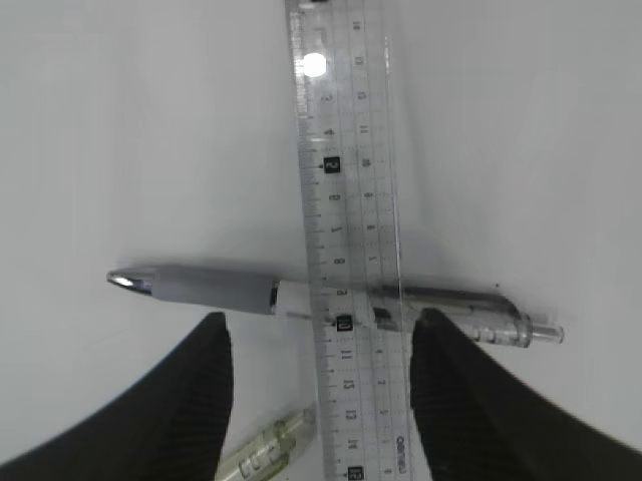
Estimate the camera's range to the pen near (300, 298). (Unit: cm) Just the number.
16.0

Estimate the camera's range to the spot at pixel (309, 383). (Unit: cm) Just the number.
17.4

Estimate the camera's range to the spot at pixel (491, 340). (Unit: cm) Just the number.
16.0

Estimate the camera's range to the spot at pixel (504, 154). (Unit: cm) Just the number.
15.5

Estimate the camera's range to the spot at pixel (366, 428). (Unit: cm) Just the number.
16.2

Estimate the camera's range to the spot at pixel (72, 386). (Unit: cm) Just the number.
17.8

